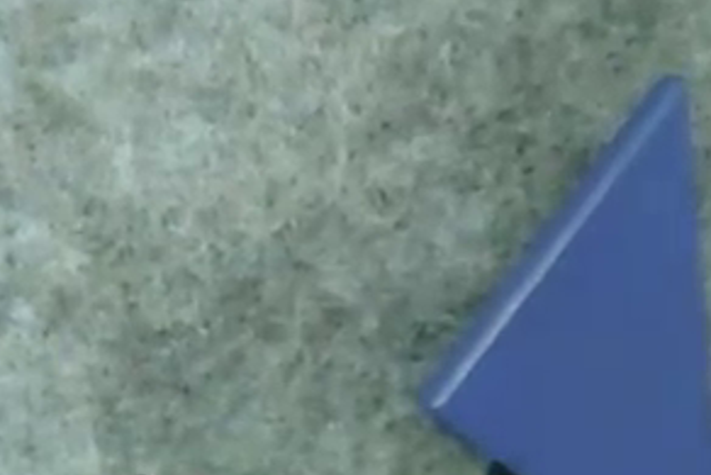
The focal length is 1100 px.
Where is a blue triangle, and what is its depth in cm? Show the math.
Pixel: (578, 376)
Edges: (434, 374), (706, 350)
Apparent span = √((706 - 434)² + (374 - 350)²) = 273 px
Physical span ≈ 3.2 cm
Depth = focal length × physical span / apparent span = 1100 × 3.2 / 273 = 12.9 cm
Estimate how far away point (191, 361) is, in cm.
13.5
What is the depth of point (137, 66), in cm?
13.1
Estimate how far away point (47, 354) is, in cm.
13.3
